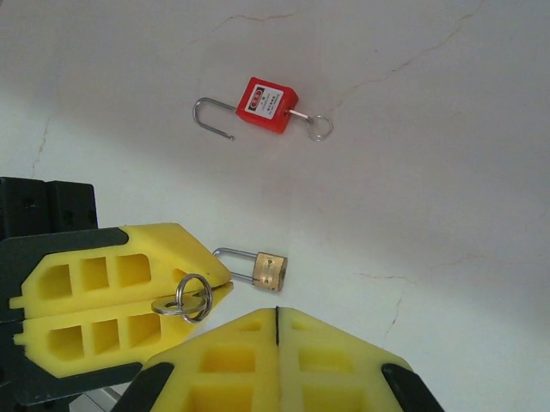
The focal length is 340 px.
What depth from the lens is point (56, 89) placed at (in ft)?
1.429

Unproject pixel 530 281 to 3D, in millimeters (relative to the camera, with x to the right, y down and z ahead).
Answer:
(182, 53, 236)

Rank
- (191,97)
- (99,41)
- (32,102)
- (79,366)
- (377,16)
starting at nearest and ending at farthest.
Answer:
(79,366), (377,16), (191,97), (99,41), (32,102)

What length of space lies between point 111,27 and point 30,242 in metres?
0.406

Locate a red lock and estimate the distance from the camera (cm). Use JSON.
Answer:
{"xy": [267, 105], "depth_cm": 30.2}

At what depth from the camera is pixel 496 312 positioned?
9.49 inches

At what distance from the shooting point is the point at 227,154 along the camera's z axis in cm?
33.5

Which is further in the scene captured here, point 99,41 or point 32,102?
point 32,102

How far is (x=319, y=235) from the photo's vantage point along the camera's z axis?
0.961ft

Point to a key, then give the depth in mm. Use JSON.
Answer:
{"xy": [165, 305], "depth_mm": 109}

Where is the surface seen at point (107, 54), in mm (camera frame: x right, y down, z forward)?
(-203, -186, 410)

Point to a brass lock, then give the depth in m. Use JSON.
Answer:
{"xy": [268, 270], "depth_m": 0.292}

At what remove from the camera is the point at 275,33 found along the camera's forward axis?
1.090ft

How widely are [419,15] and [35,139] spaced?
1.535 feet

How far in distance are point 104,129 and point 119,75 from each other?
0.067 meters

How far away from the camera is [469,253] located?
0.251 metres

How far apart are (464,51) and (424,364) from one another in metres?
0.248

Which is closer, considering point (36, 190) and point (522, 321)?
point (36, 190)

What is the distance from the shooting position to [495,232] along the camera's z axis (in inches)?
9.74

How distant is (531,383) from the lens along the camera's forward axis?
0.752 feet
